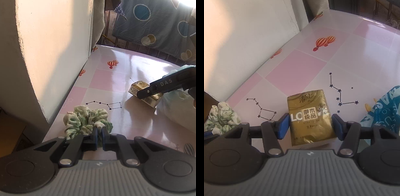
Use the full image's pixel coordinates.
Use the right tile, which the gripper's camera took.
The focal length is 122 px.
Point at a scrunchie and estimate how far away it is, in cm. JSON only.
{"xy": [222, 116], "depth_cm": 19.0}
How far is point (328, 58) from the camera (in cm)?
24.2
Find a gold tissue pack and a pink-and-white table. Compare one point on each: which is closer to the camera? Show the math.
Gold tissue pack: pixel (310, 111), depth ≈ 12.7 cm
Pink-and-white table: pixel (373, 53), depth ≈ 22.5 cm
Depths: 12.7 < 22.5
Answer: gold tissue pack
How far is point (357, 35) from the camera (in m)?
0.261
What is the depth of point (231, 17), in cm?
16.5
